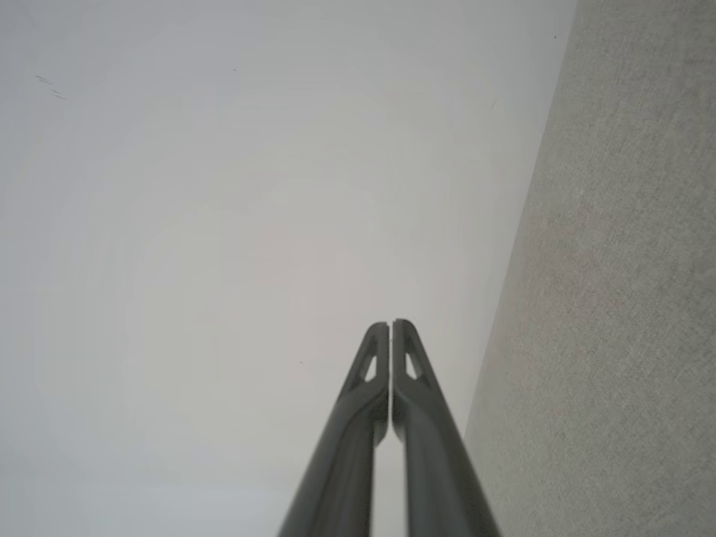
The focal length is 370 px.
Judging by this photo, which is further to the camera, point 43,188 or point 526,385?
point 43,188

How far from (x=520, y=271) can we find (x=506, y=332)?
0.076 m

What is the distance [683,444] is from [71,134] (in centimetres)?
66.8

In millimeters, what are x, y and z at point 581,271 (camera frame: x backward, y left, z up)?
(-242, -154, -2)

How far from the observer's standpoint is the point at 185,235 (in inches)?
21.75

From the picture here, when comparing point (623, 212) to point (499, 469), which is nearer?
point (623, 212)

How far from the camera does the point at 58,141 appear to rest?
492 mm

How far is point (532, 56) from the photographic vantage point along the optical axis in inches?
18.03

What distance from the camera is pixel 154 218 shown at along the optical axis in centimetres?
54.0

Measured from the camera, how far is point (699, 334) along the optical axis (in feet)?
0.485

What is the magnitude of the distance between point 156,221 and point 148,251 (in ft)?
0.169

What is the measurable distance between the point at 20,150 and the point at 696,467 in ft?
2.387

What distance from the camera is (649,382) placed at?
0.577 feet

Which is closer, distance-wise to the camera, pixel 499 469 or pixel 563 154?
pixel 563 154

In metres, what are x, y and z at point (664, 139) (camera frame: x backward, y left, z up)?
(-0.172, -0.154, 0.065)

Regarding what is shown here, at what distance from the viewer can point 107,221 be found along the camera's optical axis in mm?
539

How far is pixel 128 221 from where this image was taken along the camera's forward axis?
21.24 inches

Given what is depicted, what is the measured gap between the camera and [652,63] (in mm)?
182

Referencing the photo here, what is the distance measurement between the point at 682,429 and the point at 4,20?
0.727 m

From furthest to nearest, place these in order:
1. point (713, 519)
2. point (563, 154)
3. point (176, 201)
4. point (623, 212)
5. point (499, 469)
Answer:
point (176, 201) > point (499, 469) > point (563, 154) > point (623, 212) > point (713, 519)

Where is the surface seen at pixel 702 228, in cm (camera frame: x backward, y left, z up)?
(-14.7, -15.0, 1.7)

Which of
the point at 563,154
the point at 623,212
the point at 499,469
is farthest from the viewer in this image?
the point at 499,469

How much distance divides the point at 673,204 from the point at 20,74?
2.196 ft
